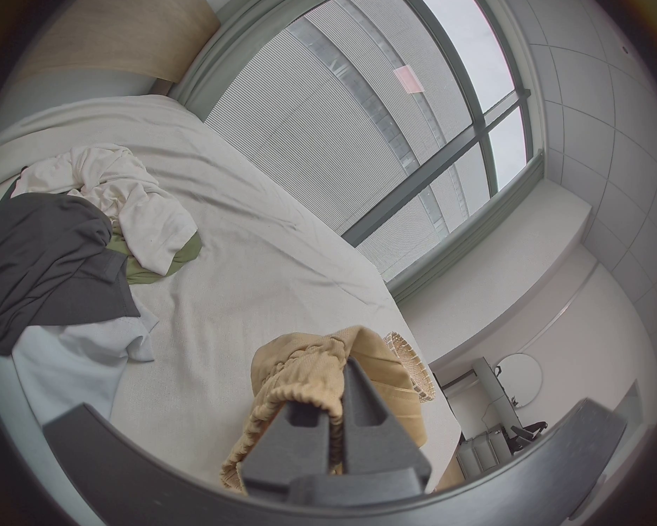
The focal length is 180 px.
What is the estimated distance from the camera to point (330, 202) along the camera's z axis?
1.337 m

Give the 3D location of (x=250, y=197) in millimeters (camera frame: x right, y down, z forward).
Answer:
(-284, -239, 611)

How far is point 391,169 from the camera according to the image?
1278 mm

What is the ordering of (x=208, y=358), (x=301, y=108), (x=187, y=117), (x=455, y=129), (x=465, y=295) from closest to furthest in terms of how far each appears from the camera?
(x=208, y=358) < (x=187, y=117) < (x=301, y=108) < (x=455, y=129) < (x=465, y=295)

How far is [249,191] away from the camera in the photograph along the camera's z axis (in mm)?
637

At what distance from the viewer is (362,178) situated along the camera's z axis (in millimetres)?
1275

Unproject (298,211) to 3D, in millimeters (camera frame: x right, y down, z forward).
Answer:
(-163, -273, 946)

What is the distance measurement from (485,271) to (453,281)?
1.231 feet

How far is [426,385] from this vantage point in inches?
21.06

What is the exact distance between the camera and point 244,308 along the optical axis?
0.312m

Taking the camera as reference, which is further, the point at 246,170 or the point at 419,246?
the point at 419,246

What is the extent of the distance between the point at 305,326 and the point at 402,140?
1.420 metres

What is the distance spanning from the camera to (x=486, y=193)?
1474mm

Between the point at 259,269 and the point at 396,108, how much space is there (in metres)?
1.375

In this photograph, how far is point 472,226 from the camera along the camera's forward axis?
1.522 metres

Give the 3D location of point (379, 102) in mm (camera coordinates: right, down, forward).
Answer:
(338, -1063, 937)

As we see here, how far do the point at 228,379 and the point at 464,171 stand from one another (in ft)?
6.492

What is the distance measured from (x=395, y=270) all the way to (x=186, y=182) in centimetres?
182.9

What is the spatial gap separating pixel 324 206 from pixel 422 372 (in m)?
1.206

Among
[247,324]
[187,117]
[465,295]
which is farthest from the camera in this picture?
[465,295]

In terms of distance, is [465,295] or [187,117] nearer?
[187,117]

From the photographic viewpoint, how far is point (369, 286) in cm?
104.0

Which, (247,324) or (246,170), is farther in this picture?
(246,170)
